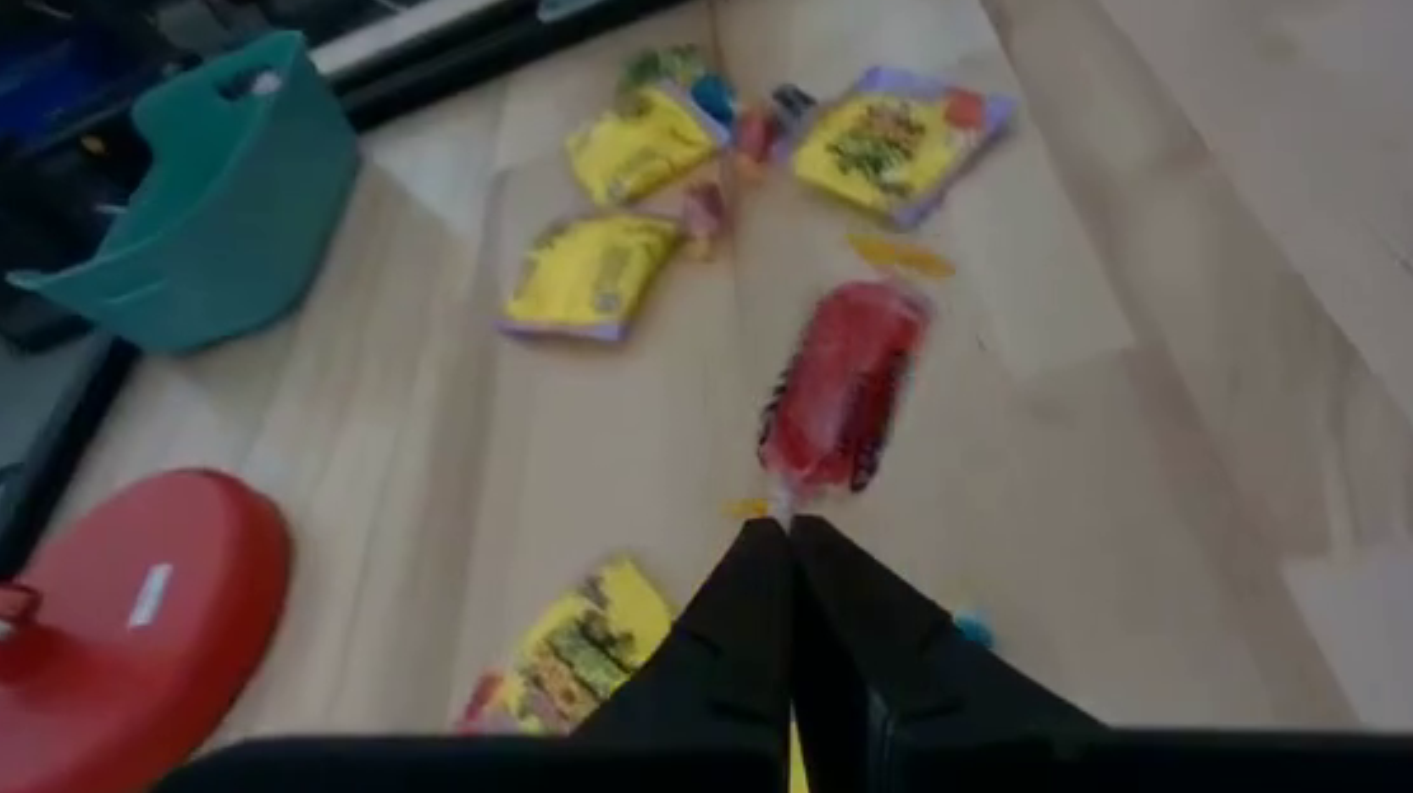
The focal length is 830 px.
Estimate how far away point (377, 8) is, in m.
2.958
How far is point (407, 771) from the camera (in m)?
0.035
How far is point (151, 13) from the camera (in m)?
3.073
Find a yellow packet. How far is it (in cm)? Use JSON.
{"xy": [593, 263], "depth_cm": 37.2}
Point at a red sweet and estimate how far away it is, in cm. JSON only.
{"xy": [824, 423], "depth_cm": 10.8}
